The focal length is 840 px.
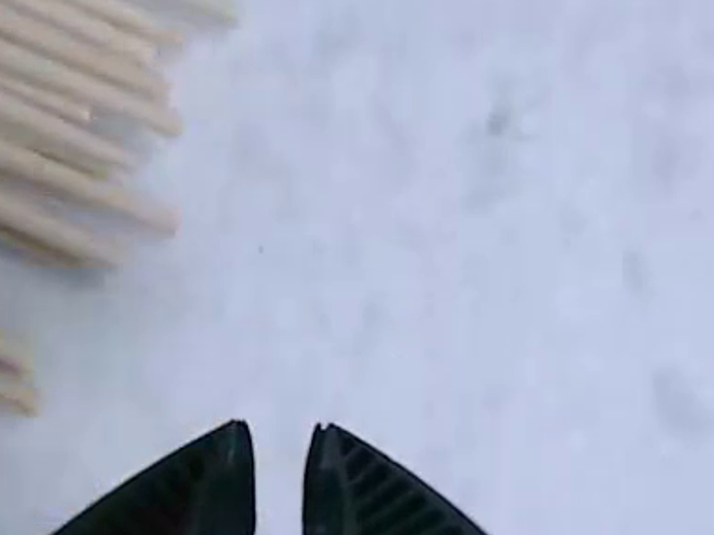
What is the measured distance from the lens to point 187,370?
190 mm

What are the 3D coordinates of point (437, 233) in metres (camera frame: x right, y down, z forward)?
(0.020, -0.008, 0.210)

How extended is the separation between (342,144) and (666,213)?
0.089 meters

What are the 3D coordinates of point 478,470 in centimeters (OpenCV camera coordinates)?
(3.0, 5.1, 21.0)

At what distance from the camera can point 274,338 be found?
0.645 ft

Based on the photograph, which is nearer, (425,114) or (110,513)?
(110,513)

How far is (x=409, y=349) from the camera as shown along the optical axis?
206mm

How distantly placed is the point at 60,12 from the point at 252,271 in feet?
0.229

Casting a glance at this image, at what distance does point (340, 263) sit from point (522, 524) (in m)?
0.081

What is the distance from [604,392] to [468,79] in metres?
0.087

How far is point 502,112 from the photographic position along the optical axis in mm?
217

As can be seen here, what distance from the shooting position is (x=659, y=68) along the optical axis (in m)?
0.231

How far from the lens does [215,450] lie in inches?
4.86

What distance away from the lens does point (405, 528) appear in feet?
0.347

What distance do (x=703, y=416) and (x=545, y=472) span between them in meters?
0.047

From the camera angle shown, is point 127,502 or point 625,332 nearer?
point 127,502

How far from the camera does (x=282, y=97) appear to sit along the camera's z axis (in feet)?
0.655

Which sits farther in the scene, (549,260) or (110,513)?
(549,260)

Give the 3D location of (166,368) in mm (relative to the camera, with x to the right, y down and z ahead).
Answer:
(-44, 23, 189)

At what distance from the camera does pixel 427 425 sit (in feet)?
0.678

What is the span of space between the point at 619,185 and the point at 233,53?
0.343 ft
